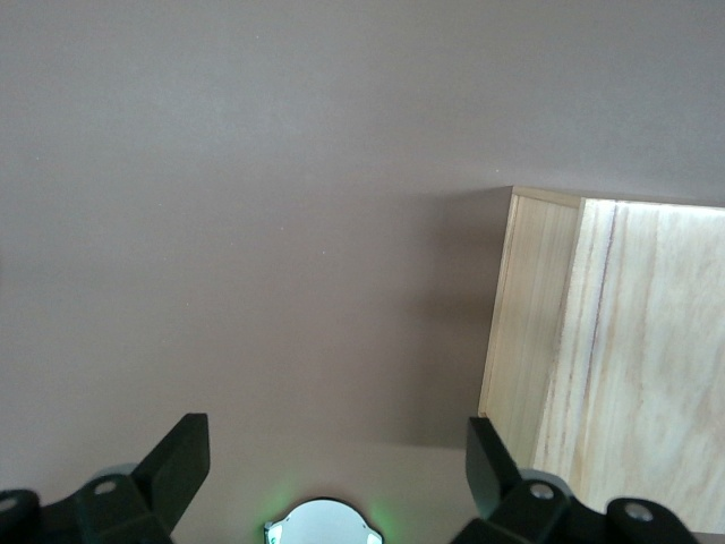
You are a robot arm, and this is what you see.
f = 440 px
**What's the depth to the surface at (176,20) (metres)? Return JSON.**
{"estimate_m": 0.548}

**Out of the surface at (645,93) and the box at pixel (634,363), which one is the farther away? Return JSON.**
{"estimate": "surface at (645,93)"}

**Give the 3D distance separating the box at pixel (634,363) and the surface at (176,20). Measure in metres. Return JSON.**
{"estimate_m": 0.657}

**Estimate, in the real 3D scene, the distance from the surface at (667,472) to the surface at (253,473). Measure in metres. Return JSON.**
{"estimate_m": 0.568}

